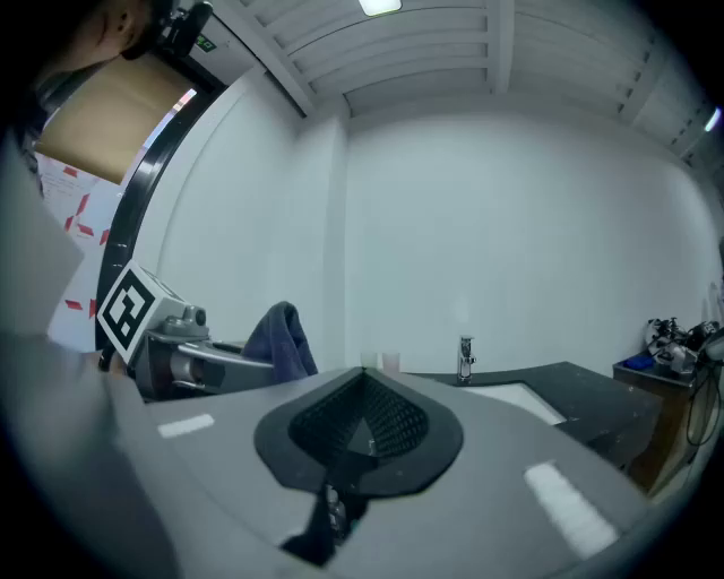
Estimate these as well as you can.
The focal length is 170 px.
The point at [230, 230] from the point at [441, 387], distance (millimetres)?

899 mm

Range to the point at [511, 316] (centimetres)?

57.8 cm

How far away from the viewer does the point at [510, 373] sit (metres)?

0.510 m

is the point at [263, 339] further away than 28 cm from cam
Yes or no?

no

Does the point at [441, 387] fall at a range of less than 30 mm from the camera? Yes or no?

no

